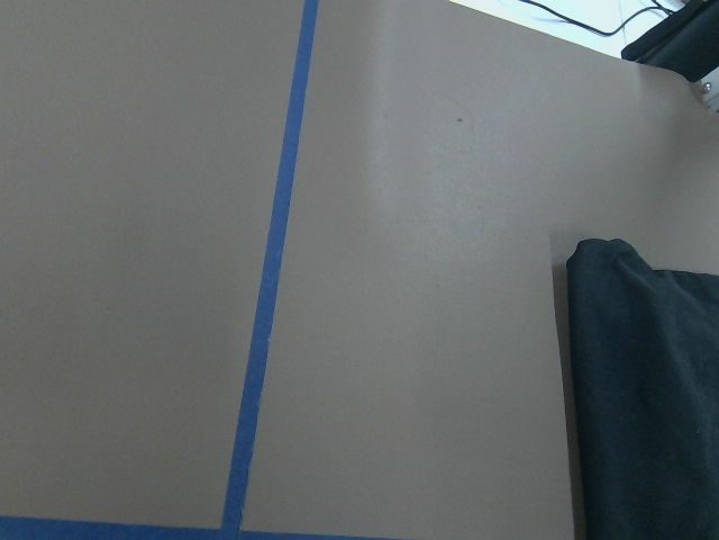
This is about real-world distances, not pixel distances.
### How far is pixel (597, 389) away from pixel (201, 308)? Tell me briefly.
9.8 inches

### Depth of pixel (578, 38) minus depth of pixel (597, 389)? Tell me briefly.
It's 11.8 inches farther away.

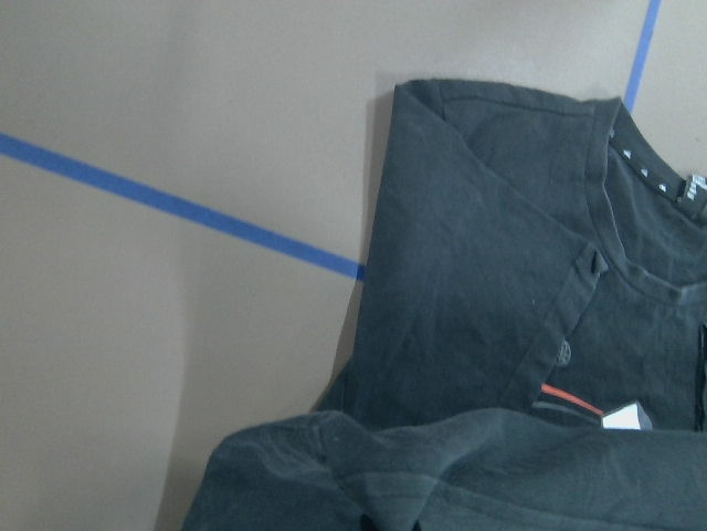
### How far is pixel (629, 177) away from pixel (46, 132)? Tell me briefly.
14.8 inches

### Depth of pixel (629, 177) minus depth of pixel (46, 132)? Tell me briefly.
It's 4.6 inches farther away.

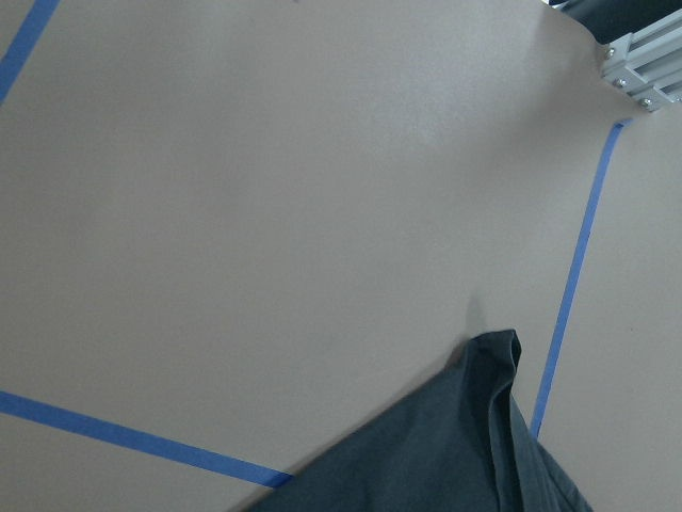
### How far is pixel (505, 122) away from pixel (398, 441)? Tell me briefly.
9.6 inches

